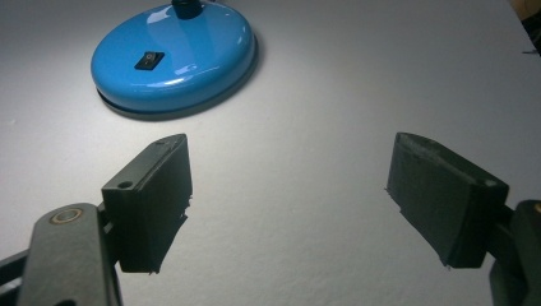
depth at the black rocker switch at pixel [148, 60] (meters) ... 0.21
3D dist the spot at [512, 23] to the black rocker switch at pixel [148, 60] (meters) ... 0.31
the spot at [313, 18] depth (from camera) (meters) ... 0.28
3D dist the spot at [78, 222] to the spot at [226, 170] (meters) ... 0.11
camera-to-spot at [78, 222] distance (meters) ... 0.06
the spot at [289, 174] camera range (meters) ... 0.17
